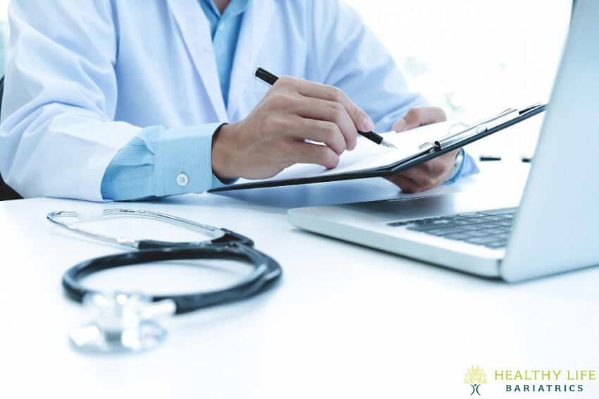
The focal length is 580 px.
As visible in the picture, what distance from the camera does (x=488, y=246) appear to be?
15.8 inches

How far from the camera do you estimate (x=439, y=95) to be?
2934 mm

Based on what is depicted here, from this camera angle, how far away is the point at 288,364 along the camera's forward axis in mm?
267

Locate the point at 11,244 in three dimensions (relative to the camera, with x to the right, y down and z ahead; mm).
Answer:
(-239, 38, 479)

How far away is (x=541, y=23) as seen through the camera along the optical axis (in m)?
2.58

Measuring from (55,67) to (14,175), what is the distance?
0.18 meters

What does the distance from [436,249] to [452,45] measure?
102 inches

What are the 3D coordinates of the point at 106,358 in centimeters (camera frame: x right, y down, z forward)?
(-9, 7, 27)

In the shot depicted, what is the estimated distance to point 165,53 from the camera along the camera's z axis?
3.60 feet

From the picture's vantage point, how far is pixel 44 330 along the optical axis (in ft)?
0.98

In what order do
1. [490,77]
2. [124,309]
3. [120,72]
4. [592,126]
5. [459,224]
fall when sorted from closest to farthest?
[124,309] < [592,126] < [459,224] < [120,72] < [490,77]

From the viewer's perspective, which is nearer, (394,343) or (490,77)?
(394,343)

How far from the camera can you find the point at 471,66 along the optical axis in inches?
110

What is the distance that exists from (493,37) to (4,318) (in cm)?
273

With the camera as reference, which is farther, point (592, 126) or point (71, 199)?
point (71, 199)

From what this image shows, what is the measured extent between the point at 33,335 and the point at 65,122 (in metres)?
0.55

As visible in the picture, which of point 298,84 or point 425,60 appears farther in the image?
point 425,60

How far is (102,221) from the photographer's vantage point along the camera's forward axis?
58cm

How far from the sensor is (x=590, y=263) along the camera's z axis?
1.36 feet

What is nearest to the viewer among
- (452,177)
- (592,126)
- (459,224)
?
(592,126)

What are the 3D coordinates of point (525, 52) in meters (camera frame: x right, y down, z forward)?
(1.03, -0.67, 2.62)

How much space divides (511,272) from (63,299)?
0.28 meters

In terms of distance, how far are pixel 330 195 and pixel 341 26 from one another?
2.38ft
